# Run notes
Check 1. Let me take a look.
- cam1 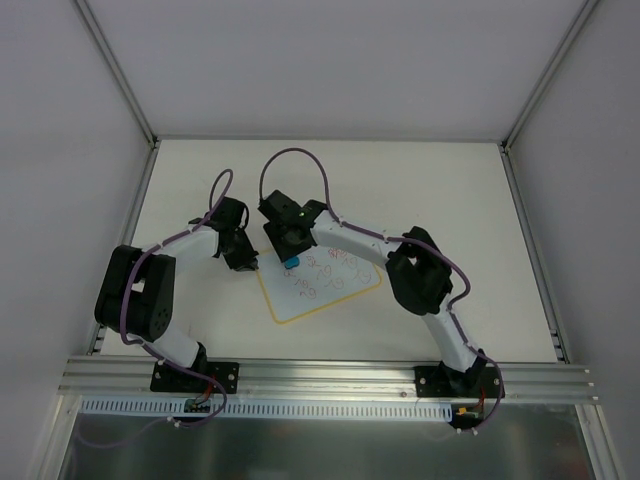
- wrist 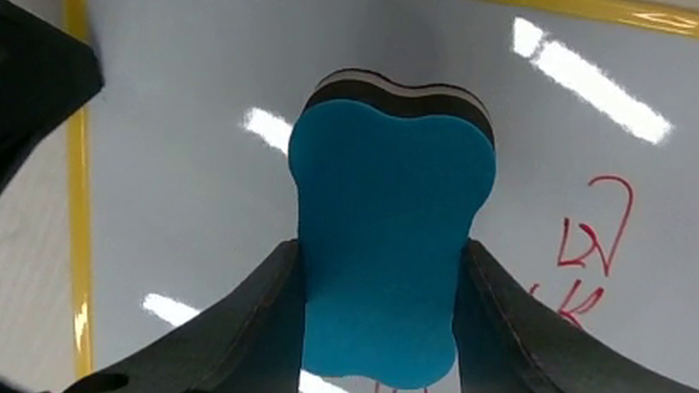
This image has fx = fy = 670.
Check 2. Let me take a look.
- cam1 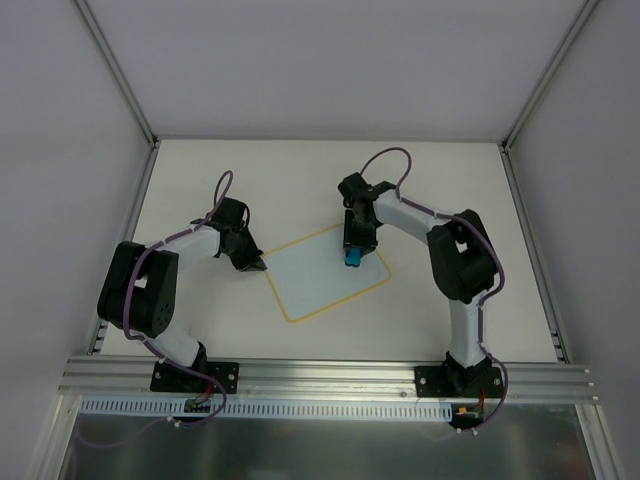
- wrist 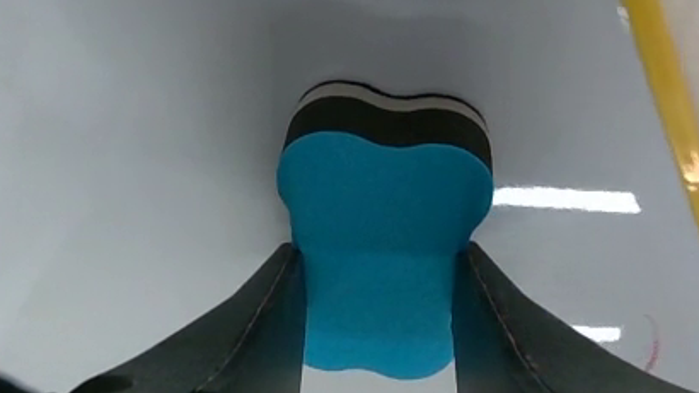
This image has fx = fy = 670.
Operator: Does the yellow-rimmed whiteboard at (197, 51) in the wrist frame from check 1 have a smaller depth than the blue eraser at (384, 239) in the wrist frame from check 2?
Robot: no
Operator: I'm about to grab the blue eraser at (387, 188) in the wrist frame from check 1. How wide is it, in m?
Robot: 0.036m
